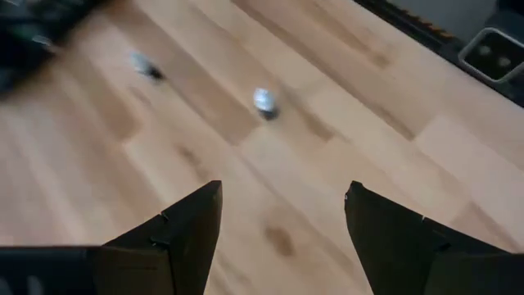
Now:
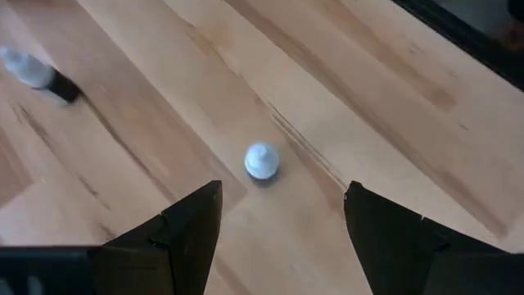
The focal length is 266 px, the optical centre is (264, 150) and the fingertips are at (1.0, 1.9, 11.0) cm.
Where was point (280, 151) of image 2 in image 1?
[279, 99]
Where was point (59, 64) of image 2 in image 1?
[148, 59]
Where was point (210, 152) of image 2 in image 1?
[240, 104]
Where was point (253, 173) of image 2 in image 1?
[261, 106]
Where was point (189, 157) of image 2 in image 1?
[227, 108]
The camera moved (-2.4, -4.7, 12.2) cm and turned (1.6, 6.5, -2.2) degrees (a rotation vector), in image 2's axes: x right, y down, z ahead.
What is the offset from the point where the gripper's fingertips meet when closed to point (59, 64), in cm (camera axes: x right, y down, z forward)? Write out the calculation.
Same point in image 1: (148, 59)
Lens distortion: small
Without the rotation = (148, 59) rotated by (-1.6, -6.5, 2.2) degrees = (115, 57)
Parallax in x = 115 - 59 = 56 px
Pixels from centre = 115 - 264 = -149 px
Depth = (focal length · move right - pixels from centre · move ahead) / parallax = (266 · (-2.4) - (-149) · 12.2) / 56 = (-638.4 - (-1817.8)) / 56 = 1179.4 / 56 = 21.1 cm
Right of the camera ≈ -16.5 cm
Down from the camera ≈ -6.9 cm
From the fingertips = (right, down, depth) - fingertips = (-16.5, -6.9, 21.1) - (1.0, 1.9, 11.0) = (-17.5, -8.8, 10.1) cm
Between the fingers? no
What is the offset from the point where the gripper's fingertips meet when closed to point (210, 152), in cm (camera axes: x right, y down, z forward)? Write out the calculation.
Same point in image 1: (240, 104)
Lens distortion: small
Without the rotation = (240, 104) rotated by (-1.6, -6.5, 2.2) degrees = (211, 109)
Parallax in y = 109 - 152 = -43 px
Pixels from centre = 109 - 150 = -41 px
Depth = (focal length · move down - pixels from centre · move ahead) / parallax = (266 · (-4.7) - (-41) · 12.2) / (-43) = (-1250.2 - (-500.2)) / (-43) = -750 / (-43) = 17.4 cm
Right of the camera = (x - centre x) · depth / focal length = (210 - 264) · 17.4 / 266 = -3.5 cm
Down from the camera = (y - centre y) · depth / focal length = (152 - 150) · 17.4 / 266 = 0.1 cm
From the fingertips = (right, down, depth) - fingertips = (-3.5, 0.1, 17.4) - (1.0, 1.9, 11.0) = (-4.5, -1.8, 6.4) cm
Between the fingers? no
